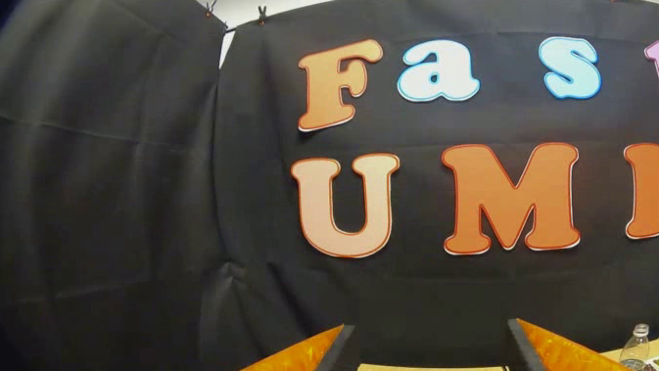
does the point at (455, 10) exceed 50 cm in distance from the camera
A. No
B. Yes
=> B
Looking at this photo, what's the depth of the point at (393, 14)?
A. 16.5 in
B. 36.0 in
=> B
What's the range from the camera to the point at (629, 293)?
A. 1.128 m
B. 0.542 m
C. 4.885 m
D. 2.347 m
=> B
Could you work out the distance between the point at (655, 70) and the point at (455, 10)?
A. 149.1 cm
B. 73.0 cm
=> B
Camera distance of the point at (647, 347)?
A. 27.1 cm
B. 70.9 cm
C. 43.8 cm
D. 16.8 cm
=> A
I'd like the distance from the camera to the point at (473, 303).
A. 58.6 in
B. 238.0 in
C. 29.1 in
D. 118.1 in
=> C
